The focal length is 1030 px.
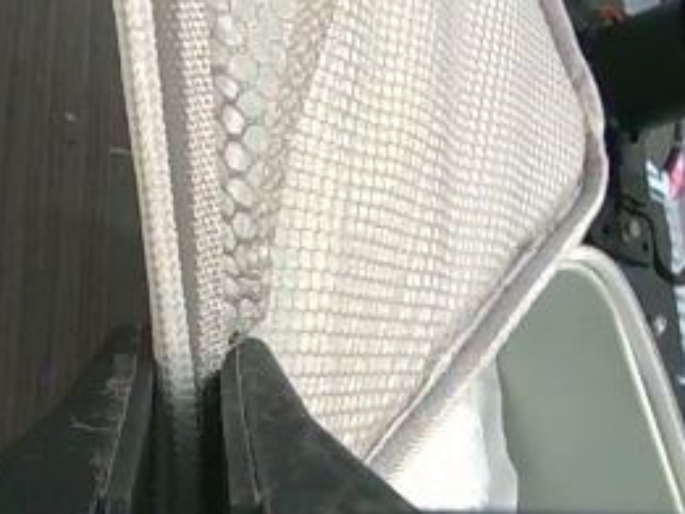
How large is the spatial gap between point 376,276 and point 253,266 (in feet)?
0.20

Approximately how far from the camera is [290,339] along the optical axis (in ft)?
0.59

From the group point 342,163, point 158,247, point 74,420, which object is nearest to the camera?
point 74,420

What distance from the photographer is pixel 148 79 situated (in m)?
0.13

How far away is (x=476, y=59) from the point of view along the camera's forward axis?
272mm

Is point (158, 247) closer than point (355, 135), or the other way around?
point (158, 247)

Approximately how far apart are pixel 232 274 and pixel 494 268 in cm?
13.2

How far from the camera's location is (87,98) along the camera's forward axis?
13.11 inches

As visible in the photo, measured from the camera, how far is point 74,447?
95 millimetres

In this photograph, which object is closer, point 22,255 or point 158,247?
point 158,247

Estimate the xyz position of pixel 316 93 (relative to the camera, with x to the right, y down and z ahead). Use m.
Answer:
(-0.005, -0.031, 0.193)

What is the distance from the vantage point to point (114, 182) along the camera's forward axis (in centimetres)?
33.3

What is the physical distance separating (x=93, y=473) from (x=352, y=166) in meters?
0.12

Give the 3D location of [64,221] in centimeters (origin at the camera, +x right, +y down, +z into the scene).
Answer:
(-8.7, -1.1, 31.4)

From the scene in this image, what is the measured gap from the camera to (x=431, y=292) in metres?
0.23

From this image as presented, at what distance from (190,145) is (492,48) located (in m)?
0.17

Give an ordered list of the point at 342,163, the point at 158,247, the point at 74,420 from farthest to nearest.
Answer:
the point at 342,163
the point at 158,247
the point at 74,420

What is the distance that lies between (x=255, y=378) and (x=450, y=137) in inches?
5.50

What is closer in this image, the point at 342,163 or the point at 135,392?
the point at 135,392

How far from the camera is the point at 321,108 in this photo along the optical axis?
0.19 m

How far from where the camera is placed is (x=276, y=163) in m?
0.17

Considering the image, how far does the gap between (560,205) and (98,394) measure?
21.5 cm

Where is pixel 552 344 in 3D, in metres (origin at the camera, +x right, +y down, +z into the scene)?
(0.071, 0.030, 0.372)
